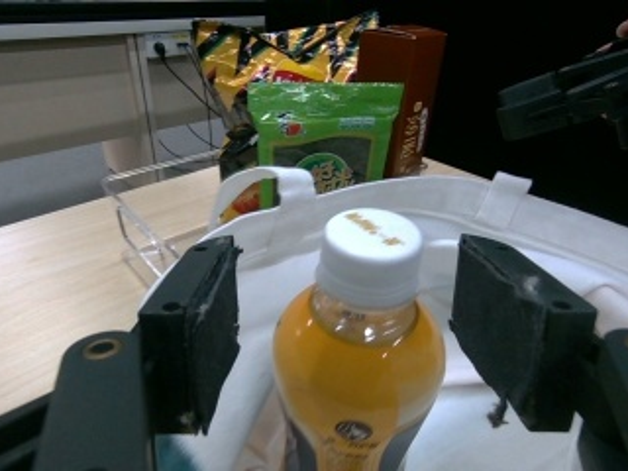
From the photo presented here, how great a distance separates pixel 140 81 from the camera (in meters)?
1.486

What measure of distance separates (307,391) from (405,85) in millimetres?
267

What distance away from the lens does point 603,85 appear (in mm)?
250

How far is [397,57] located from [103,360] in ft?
1.043

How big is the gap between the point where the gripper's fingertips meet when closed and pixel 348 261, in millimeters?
5

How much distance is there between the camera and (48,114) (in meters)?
1.354

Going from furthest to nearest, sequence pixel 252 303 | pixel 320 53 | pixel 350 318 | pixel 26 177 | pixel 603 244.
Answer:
pixel 26 177 > pixel 320 53 > pixel 603 244 > pixel 252 303 > pixel 350 318

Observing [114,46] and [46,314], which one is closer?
[46,314]

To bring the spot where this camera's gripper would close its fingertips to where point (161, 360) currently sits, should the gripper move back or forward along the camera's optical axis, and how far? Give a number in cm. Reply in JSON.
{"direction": "back", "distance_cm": 4.3}

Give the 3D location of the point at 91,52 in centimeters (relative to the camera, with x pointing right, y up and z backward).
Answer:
(-71.5, 58.9, -135.9)

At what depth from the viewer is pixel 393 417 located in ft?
0.425

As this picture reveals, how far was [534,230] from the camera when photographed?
29.7 cm

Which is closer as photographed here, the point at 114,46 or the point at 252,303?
the point at 252,303

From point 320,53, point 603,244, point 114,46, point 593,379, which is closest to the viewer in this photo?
point 593,379

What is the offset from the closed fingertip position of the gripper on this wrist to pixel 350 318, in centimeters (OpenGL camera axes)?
(0.1, -1.7, -1.4)

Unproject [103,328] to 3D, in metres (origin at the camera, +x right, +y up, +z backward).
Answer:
(-0.158, -0.070, -0.318)

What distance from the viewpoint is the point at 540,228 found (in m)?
0.295

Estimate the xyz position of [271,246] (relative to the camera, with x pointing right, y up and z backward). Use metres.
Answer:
(-0.021, -0.005, -0.214)

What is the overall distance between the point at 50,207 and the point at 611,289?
1947mm

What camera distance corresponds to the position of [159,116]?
5.233 ft

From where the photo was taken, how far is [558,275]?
0.845ft

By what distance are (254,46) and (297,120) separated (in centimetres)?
8.1

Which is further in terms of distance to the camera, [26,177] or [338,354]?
[26,177]

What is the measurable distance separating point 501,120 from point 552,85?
5.7cm

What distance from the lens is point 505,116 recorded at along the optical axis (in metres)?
0.287

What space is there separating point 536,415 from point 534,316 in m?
0.018

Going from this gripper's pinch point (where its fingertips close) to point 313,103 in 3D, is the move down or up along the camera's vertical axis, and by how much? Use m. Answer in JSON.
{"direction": "up", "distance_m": 0.107}
